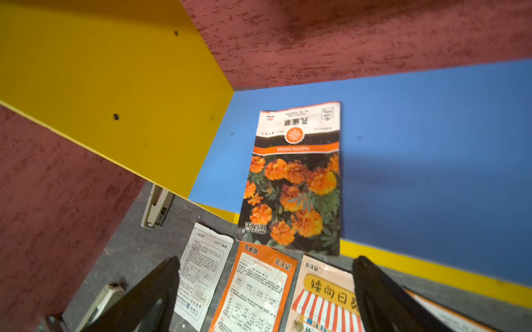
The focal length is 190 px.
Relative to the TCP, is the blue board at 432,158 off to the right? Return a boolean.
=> True
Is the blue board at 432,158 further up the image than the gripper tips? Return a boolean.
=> True
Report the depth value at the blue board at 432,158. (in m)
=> 0.175
